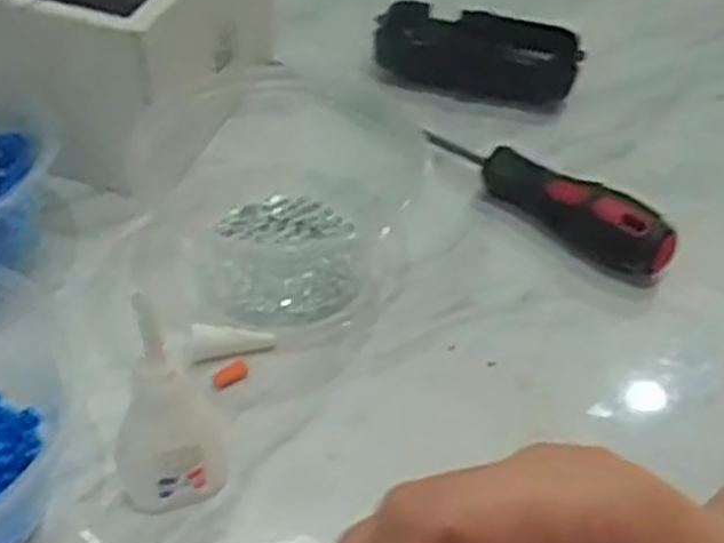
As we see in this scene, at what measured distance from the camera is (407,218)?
1.366 feet

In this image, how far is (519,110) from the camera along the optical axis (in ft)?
1.597

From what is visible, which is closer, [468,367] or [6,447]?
[6,447]

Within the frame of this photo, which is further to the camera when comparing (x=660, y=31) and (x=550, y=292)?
(x=660, y=31)

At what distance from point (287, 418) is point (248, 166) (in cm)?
14.1

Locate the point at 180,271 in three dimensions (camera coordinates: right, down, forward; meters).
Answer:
(-0.077, 0.000, 0.384)

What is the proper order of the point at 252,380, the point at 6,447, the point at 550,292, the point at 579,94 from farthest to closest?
the point at 579,94 → the point at 550,292 → the point at 252,380 → the point at 6,447

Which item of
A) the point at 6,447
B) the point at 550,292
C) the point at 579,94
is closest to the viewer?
the point at 6,447

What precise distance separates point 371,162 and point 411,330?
0.343 feet

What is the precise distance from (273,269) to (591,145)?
19.2 cm

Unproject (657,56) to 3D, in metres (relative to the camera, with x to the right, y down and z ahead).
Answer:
(0.169, -0.122, 0.520)

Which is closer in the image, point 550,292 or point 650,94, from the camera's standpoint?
point 550,292

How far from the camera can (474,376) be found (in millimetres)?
358

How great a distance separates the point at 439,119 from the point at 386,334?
0.145 m

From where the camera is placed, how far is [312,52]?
51.9 centimetres

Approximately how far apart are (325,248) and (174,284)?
2.58 inches

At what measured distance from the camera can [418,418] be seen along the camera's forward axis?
343mm

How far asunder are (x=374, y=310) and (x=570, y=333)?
8.3 cm

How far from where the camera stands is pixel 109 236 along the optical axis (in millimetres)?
402

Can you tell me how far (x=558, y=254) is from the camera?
0.406 m

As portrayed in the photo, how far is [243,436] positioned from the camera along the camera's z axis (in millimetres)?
328

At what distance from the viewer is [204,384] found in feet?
1.134

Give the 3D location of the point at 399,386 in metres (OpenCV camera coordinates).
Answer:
(0.015, 0.045, 0.352)
